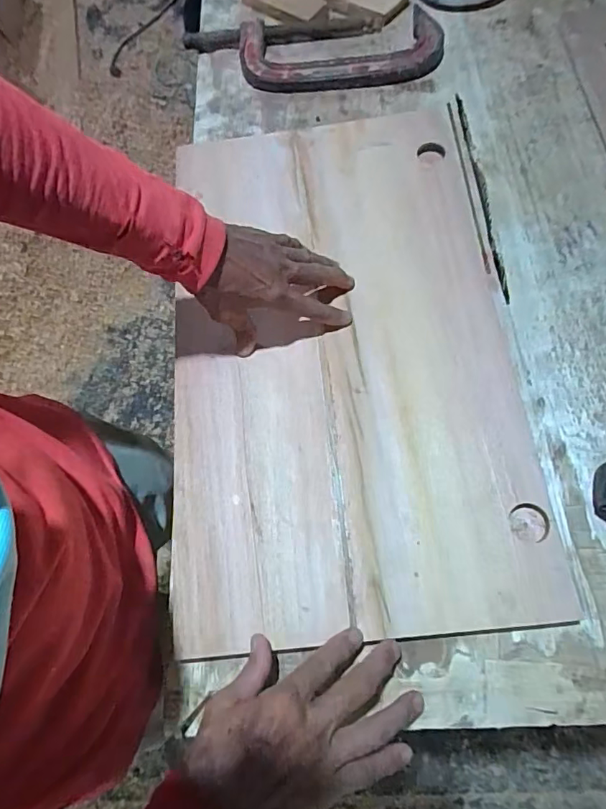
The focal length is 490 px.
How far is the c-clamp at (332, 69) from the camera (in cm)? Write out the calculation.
Endpoints: (185, 48), (439, 25)
Real size ≈ 36.7 cm
Apparent size = √((439 - 185)² + (48 - 25)²) = 255 px
Distance = focal length · real size / apparent size = 490 · 36.7 / 255 = 70.5 cm
